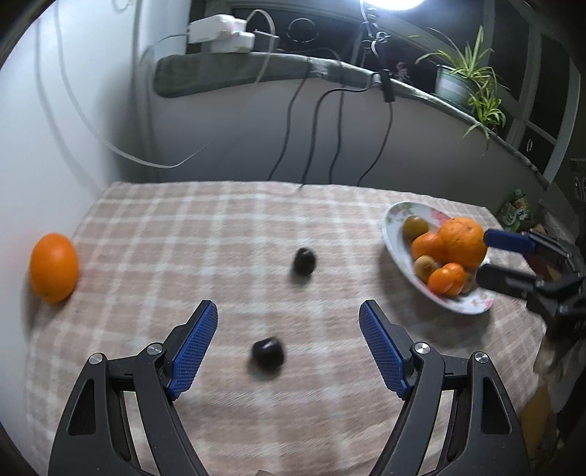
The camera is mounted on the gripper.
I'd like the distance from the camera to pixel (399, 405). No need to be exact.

13 centimeters

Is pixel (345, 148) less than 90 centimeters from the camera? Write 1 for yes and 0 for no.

1

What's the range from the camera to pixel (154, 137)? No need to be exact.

37 centimeters

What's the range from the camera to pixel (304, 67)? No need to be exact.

31 centimeters

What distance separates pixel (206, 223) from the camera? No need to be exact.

25 centimeters

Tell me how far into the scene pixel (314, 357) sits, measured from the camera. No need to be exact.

16 centimeters

